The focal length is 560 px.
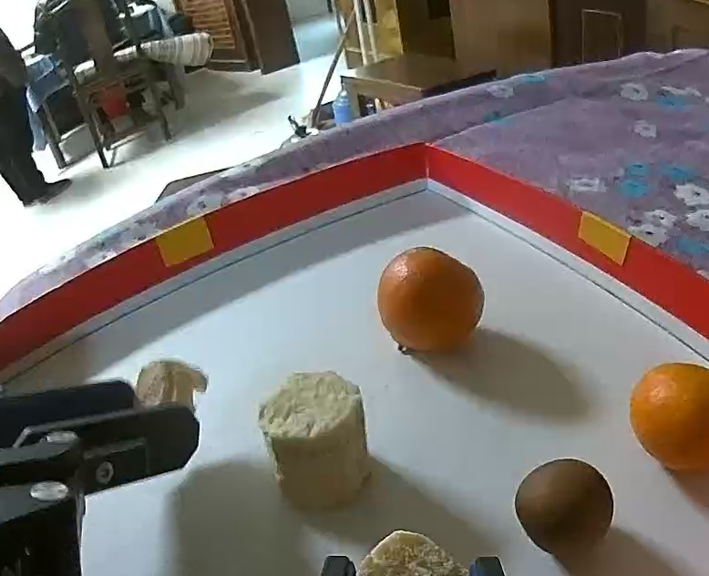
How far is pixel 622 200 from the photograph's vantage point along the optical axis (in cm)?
27.4

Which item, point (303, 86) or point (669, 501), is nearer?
point (669, 501)

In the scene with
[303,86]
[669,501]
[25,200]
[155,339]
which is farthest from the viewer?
[303,86]

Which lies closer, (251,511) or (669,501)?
(669,501)

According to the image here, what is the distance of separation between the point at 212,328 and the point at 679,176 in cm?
26.8

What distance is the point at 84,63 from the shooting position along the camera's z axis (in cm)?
259.5

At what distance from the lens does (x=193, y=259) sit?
26.4 centimetres

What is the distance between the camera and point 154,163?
2.68m

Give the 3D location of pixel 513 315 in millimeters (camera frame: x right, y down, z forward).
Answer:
(58, 9, 201)

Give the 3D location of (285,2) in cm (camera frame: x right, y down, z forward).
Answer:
(-48.9, -198.4, 347.7)

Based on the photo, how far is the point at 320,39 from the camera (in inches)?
151.73

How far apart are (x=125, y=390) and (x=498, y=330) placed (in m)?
0.13

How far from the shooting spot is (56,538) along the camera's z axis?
75 mm

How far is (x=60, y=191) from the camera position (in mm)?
2777

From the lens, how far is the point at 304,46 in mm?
3793

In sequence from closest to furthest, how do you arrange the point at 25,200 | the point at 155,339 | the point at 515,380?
1. the point at 515,380
2. the point at 155,339
3. the point at 25,200

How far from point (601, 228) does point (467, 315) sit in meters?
0.07

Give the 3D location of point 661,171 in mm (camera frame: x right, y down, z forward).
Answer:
(176, -79, 295)

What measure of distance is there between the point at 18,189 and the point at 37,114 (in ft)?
2.04

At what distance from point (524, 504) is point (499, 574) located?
23 millimetres

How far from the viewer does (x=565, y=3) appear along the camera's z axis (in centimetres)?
128.1

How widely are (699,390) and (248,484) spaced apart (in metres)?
0.13
